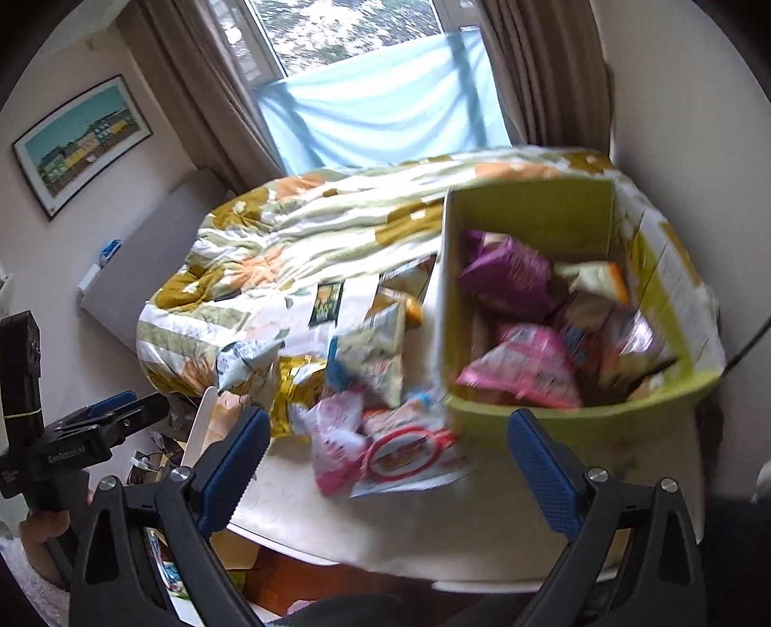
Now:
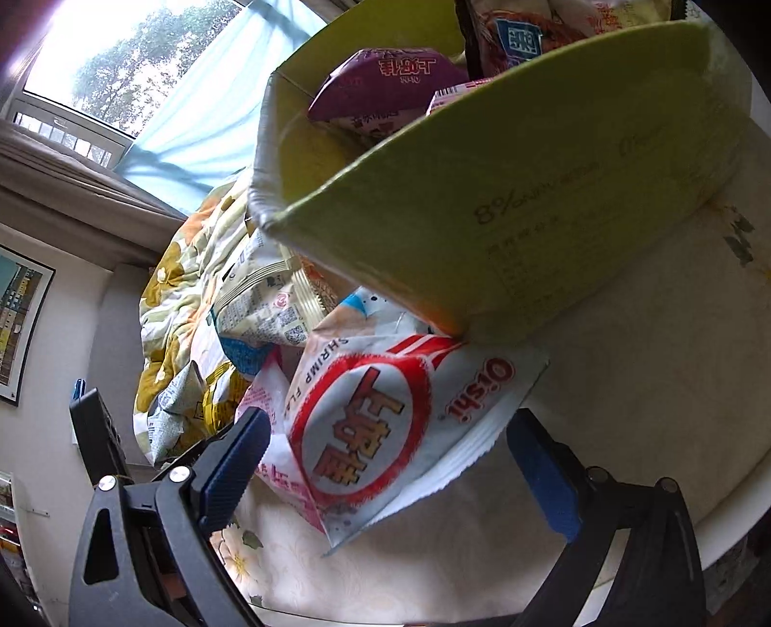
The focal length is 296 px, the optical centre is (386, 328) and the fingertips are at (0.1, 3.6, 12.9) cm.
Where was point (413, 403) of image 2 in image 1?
[433, 454]
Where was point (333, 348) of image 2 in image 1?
[415, 419]
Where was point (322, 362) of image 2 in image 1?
[408, 422]
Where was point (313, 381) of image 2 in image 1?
[400, 427]
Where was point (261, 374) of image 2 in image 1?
[348, 393]
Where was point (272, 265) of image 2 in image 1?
[386, 343]
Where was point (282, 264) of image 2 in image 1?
[392, 346]
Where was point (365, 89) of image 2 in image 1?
[494, 277]
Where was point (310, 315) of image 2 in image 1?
[395, 385]
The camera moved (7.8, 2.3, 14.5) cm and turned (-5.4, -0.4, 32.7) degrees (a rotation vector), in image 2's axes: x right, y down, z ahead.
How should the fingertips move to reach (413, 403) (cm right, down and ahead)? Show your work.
Same point in image 1: (433, 454)
Lens distortion: too large to triangulate
Depth ≈ 9.8 cm
Right of the camera = (x − centre x) × depth ÷ focal length = (413 − 386) × 9.8 ÷ 296 = 0.9 cm
Down from the camera = (y − centre y) × depth ÷ focal length = (403 − 328) × 9.8 ÷ 296 = 2.5 cm
Offset = (right, down, depth) − fingertips = (0.9, 2.5, 9.8) − (0.1, 3.6, 12.9) = (0.8, -1.1, -3.1) cm
Between the fingers? no
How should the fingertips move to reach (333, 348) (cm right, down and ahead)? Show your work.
Same point in image 1: (415, 419)
Lens distortion: small
Without the rotation = (415, 419) rotated by (5.4, 0.4, -32.7) degrees = (452, 361)
Shift in x = 452 − 333 = 119 px
Pixels from centre = 452 − 386 = 66 px
Depth = (focal length × move right − pixels from centre × move ahead) ÷ shift = (296 × 7.8 − 66 × 14.5) ÷ 119 = (2308.8 − 957) ÷ 119 = 1351.8 ÷ 119 = 11.4 cm
Right of the camera = (x − centre x) × depth ÷ focal length = (333 − 386) × 11.4 ÷ 296 = -2.0 cm
Down from the camera = (y − centre y) × depth ÷ focal length = (348 − 328) × 11.4 ÷ 296 = 0.8 cm
Offset = (right, down, depth) − fingertips = (-2.0, 0.8, 11.4) − (0.1, 3.6, 12.9) = (-2.1, -2.8, -1.5) cm
Between the fingers? no
